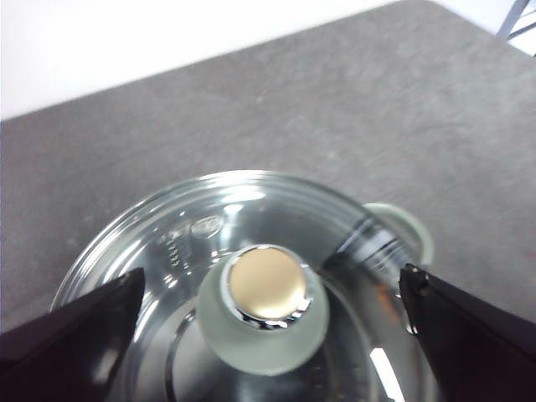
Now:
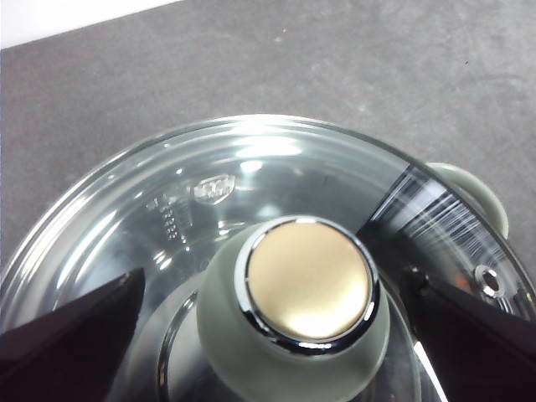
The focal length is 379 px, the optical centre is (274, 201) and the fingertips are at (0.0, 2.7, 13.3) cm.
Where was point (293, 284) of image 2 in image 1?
[258, 287]
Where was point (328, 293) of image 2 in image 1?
[280, 292]
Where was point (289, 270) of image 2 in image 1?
[255, 279]
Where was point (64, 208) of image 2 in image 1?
[102, 240]
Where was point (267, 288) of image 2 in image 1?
[242, 290]
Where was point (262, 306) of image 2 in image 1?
[239, 301]
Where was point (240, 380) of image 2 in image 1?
[227, 351]
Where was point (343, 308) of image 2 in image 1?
[290, 301]
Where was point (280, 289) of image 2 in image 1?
[250, 290]
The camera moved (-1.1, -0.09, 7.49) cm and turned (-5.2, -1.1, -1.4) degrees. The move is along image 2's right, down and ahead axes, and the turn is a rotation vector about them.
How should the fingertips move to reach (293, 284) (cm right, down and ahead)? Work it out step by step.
Match in image 1: (258, 287)
Lens distortion: small
With the camera's turn undone = (258, 287) rotated by (5.2, 1.1, 1.4) degrees = (264, 251)
Shift in y = 251 − 284 = -33 px
Pixels from centre = 251 − 201 = 50 px
Depth = (focal length × move down − pixels from centre × move ahead) ÷ shift = (379 × (-0.09) − 50 × 7.49) ÷ (-33) = (-34.11 − 374.5) ÷ (-33) = -408.61 ÷ (-33) = 12.4 cm
Right of the camera = (x − centre x) × depth ÷ focal length = (293 − 274) × 12.4 ÷ 379 = 0.6 cm
Down from the camera = (y − centre y) × depth ÷ focal length = (284 − 201) × 12.4 ÷ 379 = 2.7 cm
Offset = (right, down, depth) − fingertips = (0.6, 2.7, 12.4) − (0.0, 2.7, 13.3) = (0.6, 0.0, -0.9) cm
Between the fingers? yes
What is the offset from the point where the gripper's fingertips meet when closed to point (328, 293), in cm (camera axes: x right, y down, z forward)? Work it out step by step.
Match in image 1: (280, 292)
Lens distortion: small
With the camera's turn undone = (280, 292) rotated by (5.2, 1.1, 1.4) degrees = (285, 257)
Shift in x = 285 − 328 = -43 px
Pixels from centre = 285 − 274 = 11 px
Depth = (focal length × move right − pixels from centre × move ahead) ÷ shift = (379 × (-1.1) − 11 × 7.49) ÷ (-43) = (-416.9 − 82.39) ÷ (-43) = -499.29 ÷ (-43) = 11.6 cm
Right of the camera = (x − centre x) × depth ÷ focal length = (328 − 274) × 11.6 ÷ 379 = 1.7 cm
Down from the camera = (y − centre y) × depth ÷ focal length = (293 − 201) × 11.6 ÷ 379 = 2.8 cm
Offset = (right, down, depth) − fingertips = (1.7, 2.8, 11.6) − (0.0, 2.7, 13.3) = (1.7, 0.1, -1.7) cm
Between the fingers? yes
